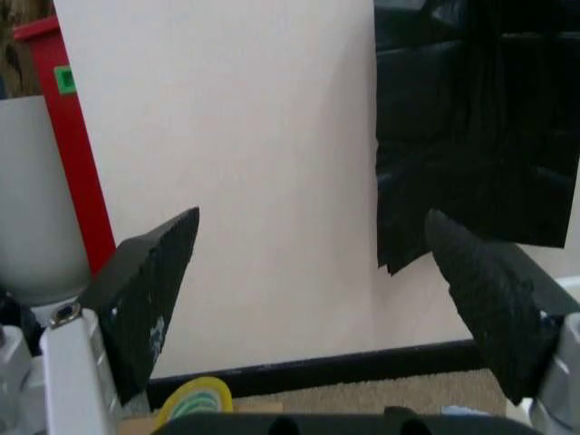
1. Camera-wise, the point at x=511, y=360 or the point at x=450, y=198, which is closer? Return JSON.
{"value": "point at x=511, y=360"}
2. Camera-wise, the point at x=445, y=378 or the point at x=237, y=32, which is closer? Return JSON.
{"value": "point at x=237, y=32"}
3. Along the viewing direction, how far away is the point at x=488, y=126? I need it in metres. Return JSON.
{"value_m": 0.448}
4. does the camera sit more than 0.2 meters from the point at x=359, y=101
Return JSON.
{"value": true}
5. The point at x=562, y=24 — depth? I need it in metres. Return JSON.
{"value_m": 0.387}
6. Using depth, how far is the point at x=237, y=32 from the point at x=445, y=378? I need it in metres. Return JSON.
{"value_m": 0.609}
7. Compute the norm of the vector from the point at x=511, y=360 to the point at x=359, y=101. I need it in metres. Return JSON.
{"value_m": 0.434}
